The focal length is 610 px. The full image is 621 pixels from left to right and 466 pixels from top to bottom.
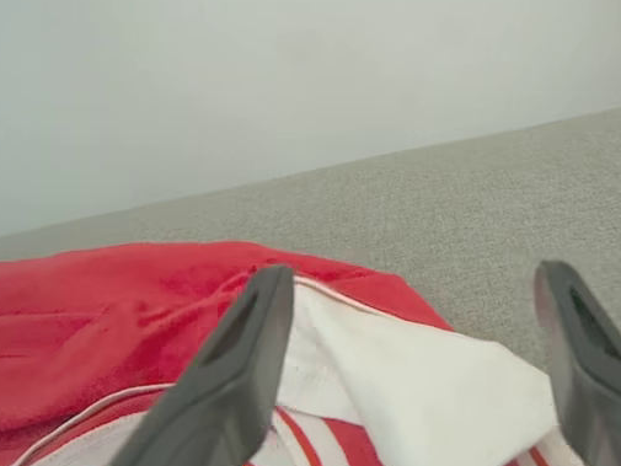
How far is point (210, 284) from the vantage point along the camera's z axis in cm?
29.7

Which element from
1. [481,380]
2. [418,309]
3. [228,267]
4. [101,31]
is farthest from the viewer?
[101,31]

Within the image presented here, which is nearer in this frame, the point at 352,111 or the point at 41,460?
the point at 41,460

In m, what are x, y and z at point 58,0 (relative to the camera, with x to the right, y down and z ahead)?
(-0.225, -0.211, 0.611)

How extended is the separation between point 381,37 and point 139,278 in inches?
14.94

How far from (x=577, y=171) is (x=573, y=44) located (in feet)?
0.914

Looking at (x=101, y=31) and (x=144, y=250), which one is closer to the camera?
(x=144, y=250)

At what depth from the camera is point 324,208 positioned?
396mm

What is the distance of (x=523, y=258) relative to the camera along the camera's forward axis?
0.283 meters

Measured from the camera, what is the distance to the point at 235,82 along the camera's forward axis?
626 millimetres

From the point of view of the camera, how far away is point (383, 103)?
2.021 ft

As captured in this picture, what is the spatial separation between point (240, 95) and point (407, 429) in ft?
1.677

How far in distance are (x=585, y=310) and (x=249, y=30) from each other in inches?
22.08

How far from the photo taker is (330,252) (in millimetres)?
336

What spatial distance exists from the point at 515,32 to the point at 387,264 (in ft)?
1.212

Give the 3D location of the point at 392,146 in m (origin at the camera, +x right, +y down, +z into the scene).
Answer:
(0.087, -0.091, 0.635)

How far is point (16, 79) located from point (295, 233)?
0.415 m

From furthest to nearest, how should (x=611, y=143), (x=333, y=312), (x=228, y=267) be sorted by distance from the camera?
(x=611, y=143) → (x=228, y=267) → (x=333, y=312)

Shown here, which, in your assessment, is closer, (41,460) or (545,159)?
(41,460)

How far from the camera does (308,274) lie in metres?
0.275

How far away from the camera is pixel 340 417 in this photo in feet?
0.691

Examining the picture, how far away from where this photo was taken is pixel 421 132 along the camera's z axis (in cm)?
62.3

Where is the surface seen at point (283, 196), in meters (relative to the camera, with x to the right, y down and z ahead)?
(-0.018, -0.026, 0.442)
